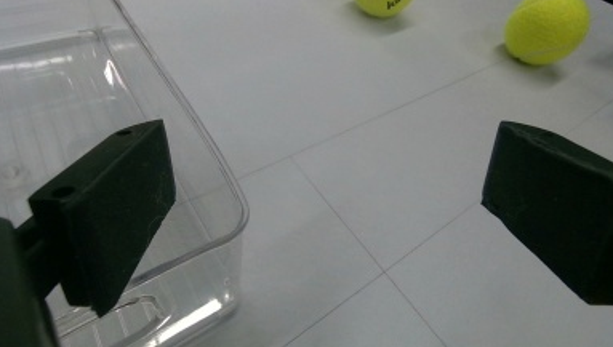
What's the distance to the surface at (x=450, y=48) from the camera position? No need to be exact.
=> 34 centimeters
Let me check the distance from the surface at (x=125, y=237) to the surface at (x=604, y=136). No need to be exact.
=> 37 centimeters
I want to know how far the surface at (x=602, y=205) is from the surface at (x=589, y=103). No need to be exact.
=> 34 centimeters
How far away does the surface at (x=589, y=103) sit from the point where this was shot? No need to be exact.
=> 32 centimeters
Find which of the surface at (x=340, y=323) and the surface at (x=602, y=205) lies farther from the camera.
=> The surface at (x=340, y=323)
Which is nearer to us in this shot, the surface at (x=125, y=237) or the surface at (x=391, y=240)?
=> The surface at (x=125, y=237)
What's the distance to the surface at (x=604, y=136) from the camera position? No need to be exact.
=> 29 centimeters
